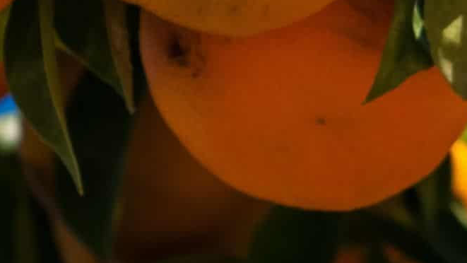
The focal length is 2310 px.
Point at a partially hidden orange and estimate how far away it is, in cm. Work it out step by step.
Pixel: (303, 105)
Edge pixels: (148, 80), (460, 131)
Size in the image = √((460 − 148)² + (131 − 80)²) = 316 px
Real size ≈ 7.4 cm
Depth = focal length × real size / size in the image = 2310 × 7.4 / 316 = 54.1 cm
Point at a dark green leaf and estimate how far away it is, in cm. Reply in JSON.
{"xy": [37, 68], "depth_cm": 53.6}
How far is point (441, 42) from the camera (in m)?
0.515
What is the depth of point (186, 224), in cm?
70.5
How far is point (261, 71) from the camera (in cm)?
53.6
